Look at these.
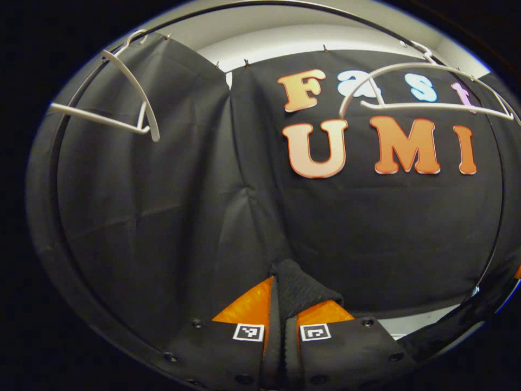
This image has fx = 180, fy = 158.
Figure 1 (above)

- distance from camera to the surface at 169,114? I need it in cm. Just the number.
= 59.5
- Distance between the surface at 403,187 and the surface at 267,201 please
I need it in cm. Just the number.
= 69.1
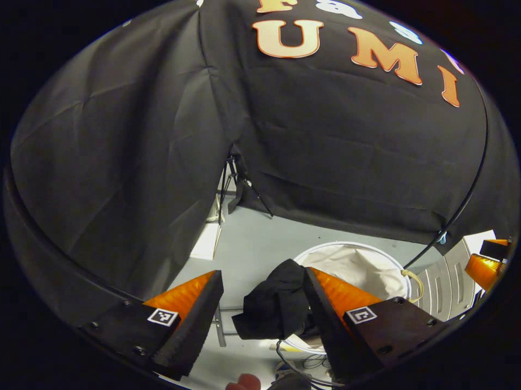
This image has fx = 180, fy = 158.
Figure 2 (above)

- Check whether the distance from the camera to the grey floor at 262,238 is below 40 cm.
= nope
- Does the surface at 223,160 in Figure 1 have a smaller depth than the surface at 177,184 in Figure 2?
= nope
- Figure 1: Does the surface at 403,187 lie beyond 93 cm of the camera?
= nope
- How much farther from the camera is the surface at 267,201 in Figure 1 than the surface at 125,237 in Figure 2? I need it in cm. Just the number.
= 40.5
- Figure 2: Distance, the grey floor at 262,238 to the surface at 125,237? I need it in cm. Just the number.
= 71.1
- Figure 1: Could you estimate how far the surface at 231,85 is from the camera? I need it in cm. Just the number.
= 97.6
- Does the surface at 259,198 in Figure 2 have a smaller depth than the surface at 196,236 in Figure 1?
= nope
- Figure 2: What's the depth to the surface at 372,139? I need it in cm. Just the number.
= 62.1
